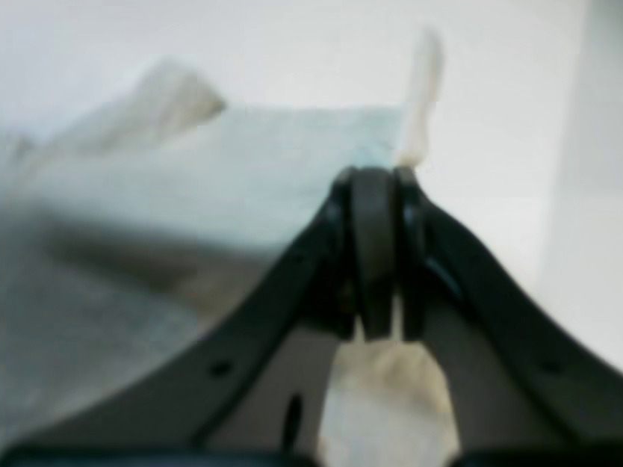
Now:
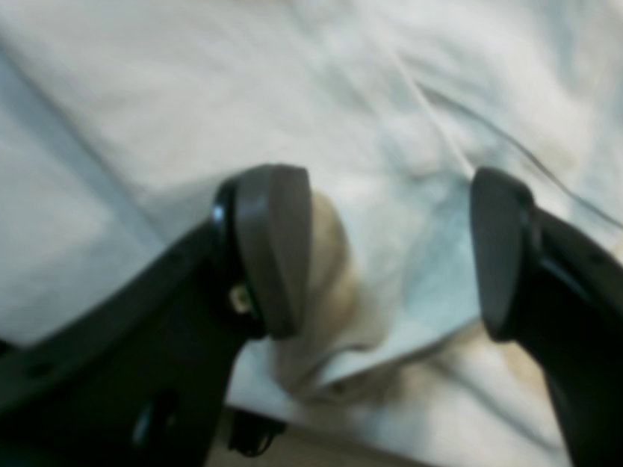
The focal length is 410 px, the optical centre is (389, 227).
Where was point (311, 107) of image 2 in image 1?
out of view
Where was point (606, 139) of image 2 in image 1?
out of view
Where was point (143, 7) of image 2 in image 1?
out of view
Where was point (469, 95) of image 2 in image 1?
out of view
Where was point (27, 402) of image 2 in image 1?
on the gripper
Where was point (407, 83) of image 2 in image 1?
out of view
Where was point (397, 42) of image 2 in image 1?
out of view
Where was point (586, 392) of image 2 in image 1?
on the gripper
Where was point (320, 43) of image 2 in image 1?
out of view
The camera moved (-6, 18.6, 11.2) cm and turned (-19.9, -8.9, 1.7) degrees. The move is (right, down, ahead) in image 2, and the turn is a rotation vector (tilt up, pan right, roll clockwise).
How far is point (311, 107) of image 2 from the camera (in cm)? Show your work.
In image 1: out of view, so can't triangulate
Estimated depth ~ 11.2 cm
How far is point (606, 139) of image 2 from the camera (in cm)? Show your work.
In image 1: out of view, so can't triangulate
Estimated depth ~ 11.4 cm
